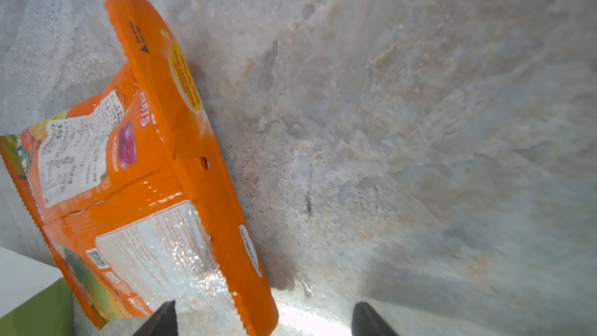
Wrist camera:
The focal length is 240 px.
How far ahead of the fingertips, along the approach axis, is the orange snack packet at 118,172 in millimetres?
About 35 millimetres.

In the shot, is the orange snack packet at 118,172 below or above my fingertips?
Above.

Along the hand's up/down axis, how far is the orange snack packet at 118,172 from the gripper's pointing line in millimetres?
Up: 42 millimetres.

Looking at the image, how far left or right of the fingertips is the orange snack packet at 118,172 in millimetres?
Left: 62 millimetres.

